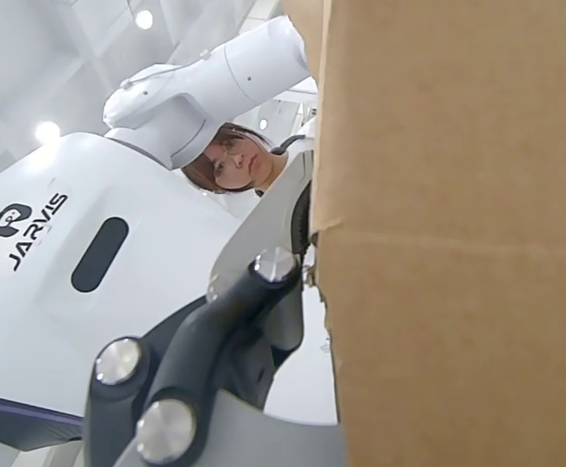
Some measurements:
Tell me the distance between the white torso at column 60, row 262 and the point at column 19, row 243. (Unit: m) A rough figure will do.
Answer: 0.04 meters.
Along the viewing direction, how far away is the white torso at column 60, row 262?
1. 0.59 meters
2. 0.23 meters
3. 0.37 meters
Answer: 3
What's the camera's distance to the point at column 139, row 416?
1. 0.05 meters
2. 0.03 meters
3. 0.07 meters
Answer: 3
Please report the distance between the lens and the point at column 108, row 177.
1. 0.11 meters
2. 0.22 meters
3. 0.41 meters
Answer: 3
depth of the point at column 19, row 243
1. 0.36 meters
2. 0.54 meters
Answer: 1
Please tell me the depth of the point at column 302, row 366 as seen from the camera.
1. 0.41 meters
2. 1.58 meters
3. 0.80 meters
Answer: 1
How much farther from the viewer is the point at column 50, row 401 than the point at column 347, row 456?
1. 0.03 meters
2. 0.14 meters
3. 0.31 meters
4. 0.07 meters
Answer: 3
